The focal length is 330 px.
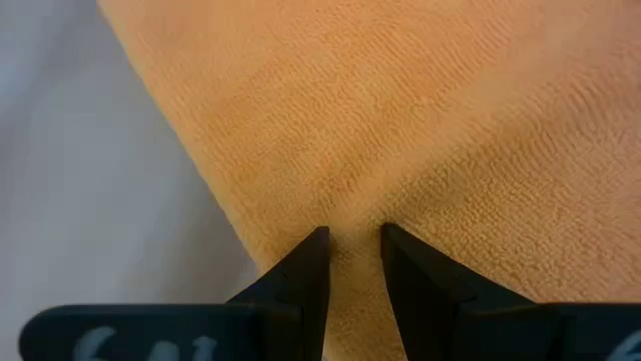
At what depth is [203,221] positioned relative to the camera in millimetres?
117

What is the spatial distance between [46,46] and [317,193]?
137 millimetres

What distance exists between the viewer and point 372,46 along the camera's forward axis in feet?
0.371

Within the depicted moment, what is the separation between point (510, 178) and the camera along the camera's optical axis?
0.331ft

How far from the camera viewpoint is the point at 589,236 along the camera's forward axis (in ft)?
0.313

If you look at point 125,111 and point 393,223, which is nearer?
point 393,223

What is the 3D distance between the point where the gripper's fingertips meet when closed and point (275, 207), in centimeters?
2.9

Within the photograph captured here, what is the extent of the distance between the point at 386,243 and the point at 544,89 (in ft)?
0.230

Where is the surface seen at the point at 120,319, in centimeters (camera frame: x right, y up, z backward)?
(-2.2, -1.5, -3.5)

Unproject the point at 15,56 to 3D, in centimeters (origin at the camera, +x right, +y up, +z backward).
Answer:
(-13.5, 5.6, -14.1)

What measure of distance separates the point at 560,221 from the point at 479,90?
0.155 feet

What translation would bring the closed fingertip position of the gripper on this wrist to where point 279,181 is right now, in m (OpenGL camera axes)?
(-0.025, 0.020, -0.001)

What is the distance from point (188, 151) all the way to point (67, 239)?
0.062 metres

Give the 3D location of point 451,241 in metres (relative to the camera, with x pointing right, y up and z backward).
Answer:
(0.040, -0.018, -0.101)

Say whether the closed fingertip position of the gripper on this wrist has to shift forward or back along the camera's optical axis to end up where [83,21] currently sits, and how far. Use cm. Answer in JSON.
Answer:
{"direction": "forward", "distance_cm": 2.8}

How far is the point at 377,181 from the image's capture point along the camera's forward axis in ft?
0.346

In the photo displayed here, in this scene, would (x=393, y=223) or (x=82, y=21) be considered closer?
(x=393, y=223)

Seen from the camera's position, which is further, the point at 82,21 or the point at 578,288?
the point at 82,21

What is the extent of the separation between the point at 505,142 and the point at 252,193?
84 millimetres

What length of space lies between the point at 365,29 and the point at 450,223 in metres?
0.073

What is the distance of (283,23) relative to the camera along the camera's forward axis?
119 millimetres

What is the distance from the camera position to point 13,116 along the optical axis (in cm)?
13.7

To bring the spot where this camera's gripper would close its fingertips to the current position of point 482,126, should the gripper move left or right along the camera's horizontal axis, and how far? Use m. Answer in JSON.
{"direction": "right", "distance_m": 0.040}

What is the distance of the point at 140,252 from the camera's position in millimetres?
120

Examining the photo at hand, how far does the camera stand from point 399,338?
102mm
